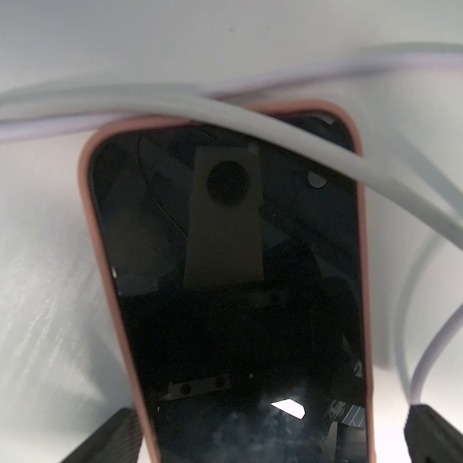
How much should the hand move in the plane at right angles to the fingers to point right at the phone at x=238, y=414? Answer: Roughly 12 millimeters to the left and 1 millimeter down.
